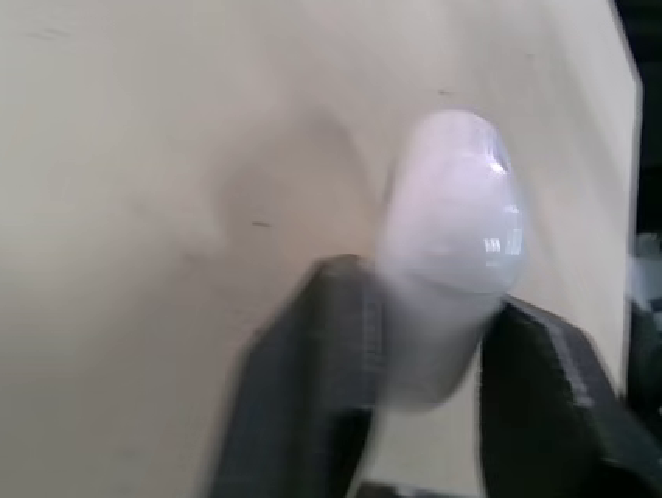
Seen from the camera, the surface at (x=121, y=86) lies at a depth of 96 mm.
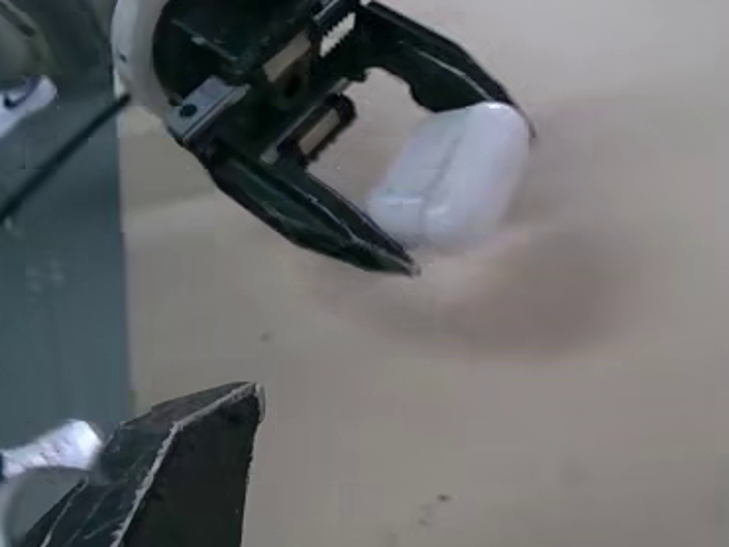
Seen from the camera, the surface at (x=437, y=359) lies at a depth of 248 mm.
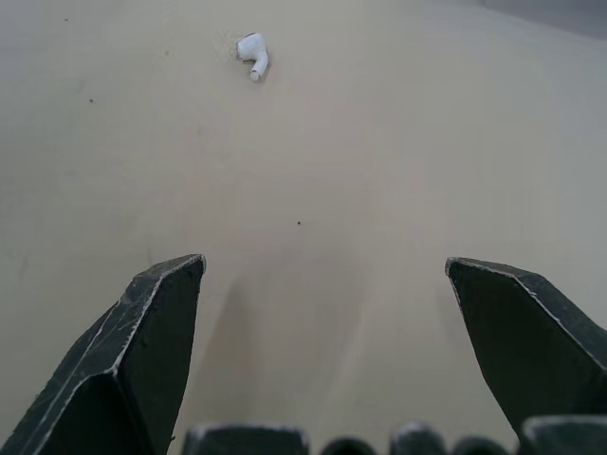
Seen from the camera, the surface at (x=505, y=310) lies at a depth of 78 mm.
